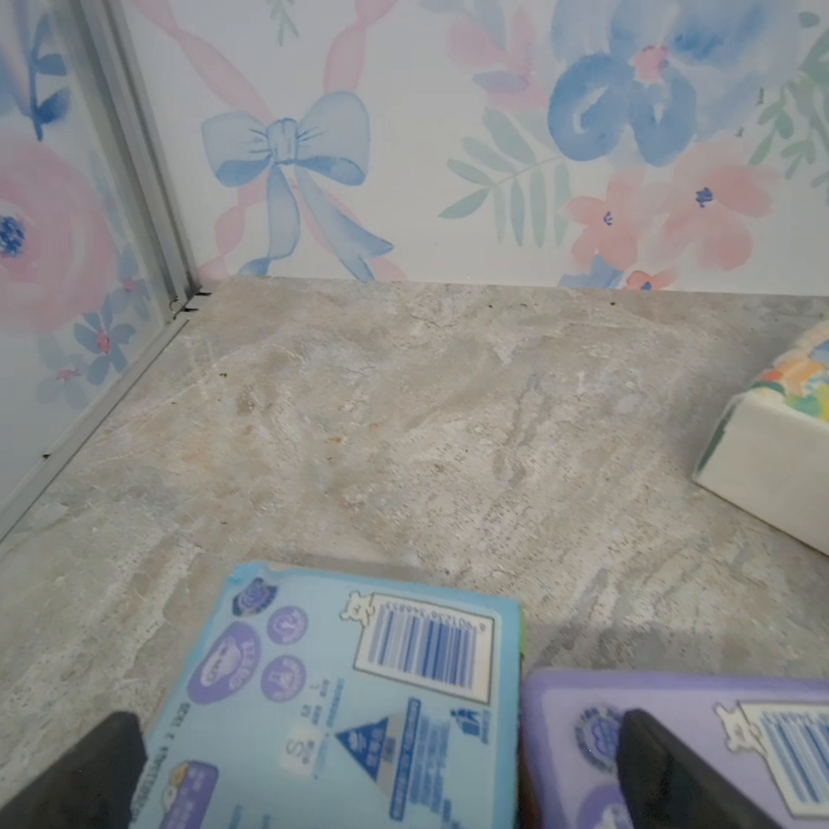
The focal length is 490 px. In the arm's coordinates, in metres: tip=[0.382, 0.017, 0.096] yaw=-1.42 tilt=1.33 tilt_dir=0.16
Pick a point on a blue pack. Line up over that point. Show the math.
Blue pack: at (297, 763)
Where the gripper would land: (389, 784)
Error right in the image ≈ -0.022 m
Error up in the image ≈ 0.004 m
Image right, in the arm's axes = (cos(yaw), sin(yaw)) = (cos(-1.42), sin(-1.42)) = (0.150, -0.989)
Image up, in the arm's axes = (-sin(yaw), cos(yaw)) = (0.989, 0.150)
Move = error right * image right + error up * image up = -0.022 * (0.150, -0.989) + 0.004 * (0.989, 0.150) = (0.001, 0.022) m
Target = tip + move = (0.382, 0.017) + (0.001, 0.022) = (0.383, 0.039) m
Distance to move = sqrt(0.001^2 + 0.022^2) = 0.022 m
Already lined up (within 0.02 m)? 0.022 >= 0.02, so no
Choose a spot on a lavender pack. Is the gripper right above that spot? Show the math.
Lavender pack: at (816, 734)
Where the gripper would land: (389, 784)
Error right in the image ≈ 0.102 m
Error up in the image ≈ 0.009 m
Image right, in the arm's axes = (cos(yaw), sin(yaw)) = (cos(-1.42), sin(-1.42)) = (0.150, -0.989)
Image up, in the arm's axes = (-sin(yaw), cos(yaw)) = (0.989, 0.150)
Move = error right * image right + error up * image up = 0.102 * (0.150, -0.989) + 0.009 * (0.989, 0.150) = (0.024, -0.100) m
Target = tip + move = (0.382, 0.017) + (0.024, -0.100) = (0.406, -0.083) m
Distance to move = sqrt(0.024^2 + (-0.100)^2) = 0.103 m
Lined up (within 0.02 m)? 0.103 >= 0.02, so no
